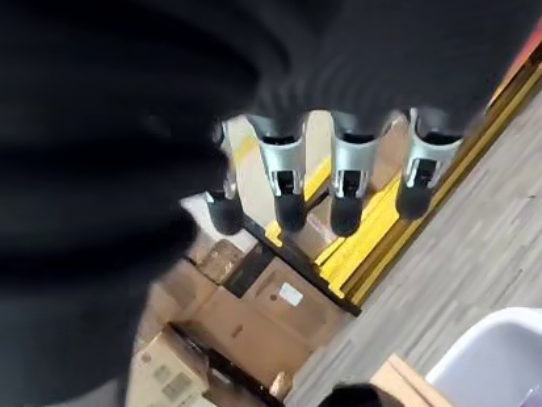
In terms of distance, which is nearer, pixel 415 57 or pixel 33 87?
pixel 33 87

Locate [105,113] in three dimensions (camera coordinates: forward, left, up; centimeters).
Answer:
(5.9, 2.2, 1.2)

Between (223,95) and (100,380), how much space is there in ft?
0.234

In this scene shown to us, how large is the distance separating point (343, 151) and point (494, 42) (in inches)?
3.30

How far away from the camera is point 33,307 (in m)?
0.072

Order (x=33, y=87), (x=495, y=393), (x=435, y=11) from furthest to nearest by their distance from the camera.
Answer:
1. (x=495, y=393)
2. (x=435, y=11)
3. (x=33, y=87)

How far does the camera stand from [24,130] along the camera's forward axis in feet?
0.180

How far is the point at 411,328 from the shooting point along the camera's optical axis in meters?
1.352

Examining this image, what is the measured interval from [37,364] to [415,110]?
0.102 metres

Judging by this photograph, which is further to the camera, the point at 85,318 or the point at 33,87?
the point at 85,318

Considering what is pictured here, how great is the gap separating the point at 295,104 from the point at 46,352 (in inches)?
2.85

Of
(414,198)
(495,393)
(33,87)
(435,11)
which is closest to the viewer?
(33,87)

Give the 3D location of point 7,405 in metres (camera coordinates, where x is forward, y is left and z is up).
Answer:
(0.087, 0.056, -0.043)

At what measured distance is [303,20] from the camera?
0.070 meters

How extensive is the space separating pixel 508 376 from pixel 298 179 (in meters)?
0.284

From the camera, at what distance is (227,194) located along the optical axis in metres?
0.168

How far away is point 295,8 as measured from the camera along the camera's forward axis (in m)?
0.067

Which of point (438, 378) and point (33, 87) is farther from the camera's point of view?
point (438, 378)

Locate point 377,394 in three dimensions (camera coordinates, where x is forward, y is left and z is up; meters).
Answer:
(0.264, -0.072, -0.130)

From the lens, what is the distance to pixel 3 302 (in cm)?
7.0

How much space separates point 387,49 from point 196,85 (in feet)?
0.124

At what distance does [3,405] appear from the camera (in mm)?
87

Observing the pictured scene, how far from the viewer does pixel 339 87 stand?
0.089 metres
